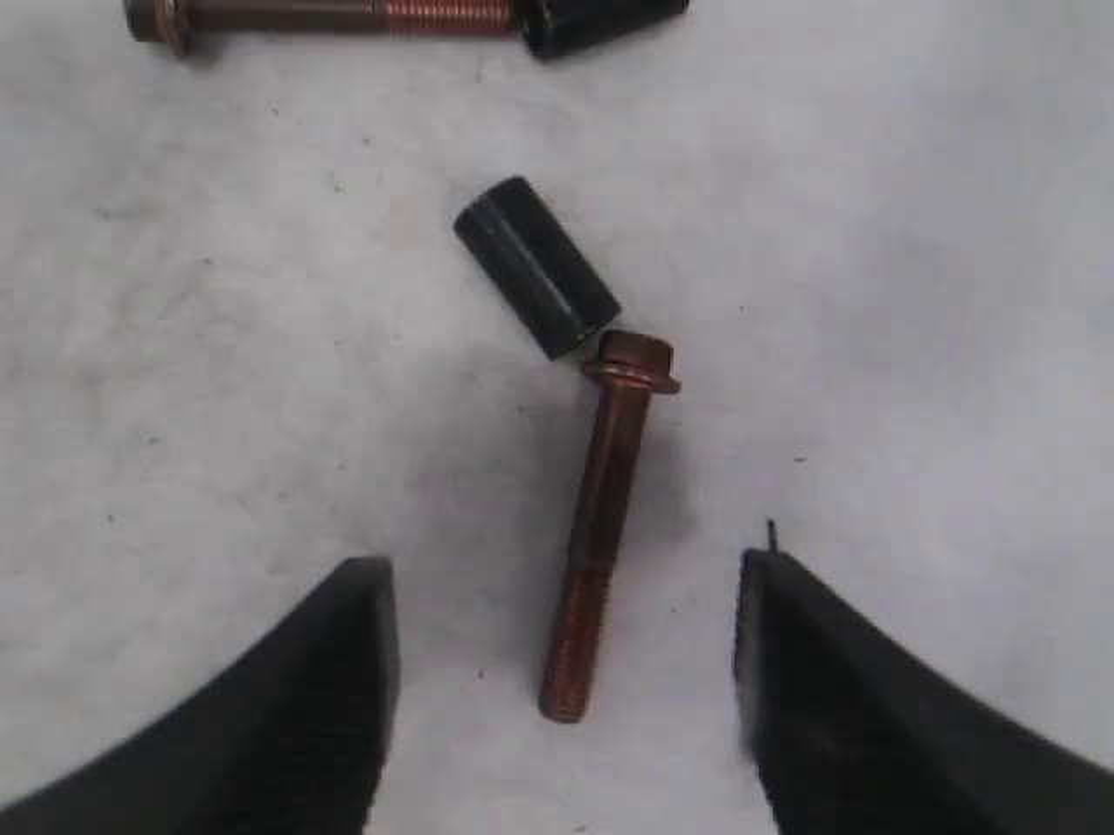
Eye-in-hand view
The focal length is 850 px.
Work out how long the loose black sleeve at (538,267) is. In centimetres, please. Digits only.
3.4
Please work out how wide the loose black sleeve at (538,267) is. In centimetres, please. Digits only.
1.7
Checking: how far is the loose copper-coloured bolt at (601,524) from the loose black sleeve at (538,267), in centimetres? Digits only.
5.1
